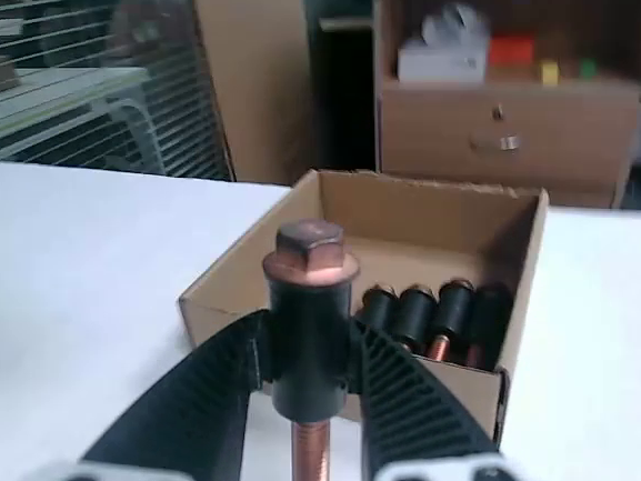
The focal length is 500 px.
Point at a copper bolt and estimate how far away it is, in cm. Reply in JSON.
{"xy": [310, 437], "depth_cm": 13.8}
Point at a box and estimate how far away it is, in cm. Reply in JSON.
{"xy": [413, 231], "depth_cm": 35.3}
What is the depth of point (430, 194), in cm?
33.7
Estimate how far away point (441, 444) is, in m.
0.087
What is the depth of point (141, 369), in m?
0.262
